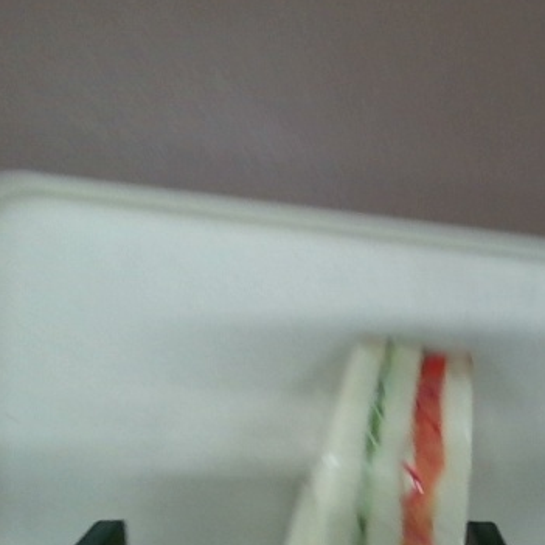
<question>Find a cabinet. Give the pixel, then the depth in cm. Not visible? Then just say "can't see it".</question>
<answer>can't see it</answer>
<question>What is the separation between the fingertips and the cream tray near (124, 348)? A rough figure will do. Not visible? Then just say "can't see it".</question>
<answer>About 12 centimeters straight-line.</answer>
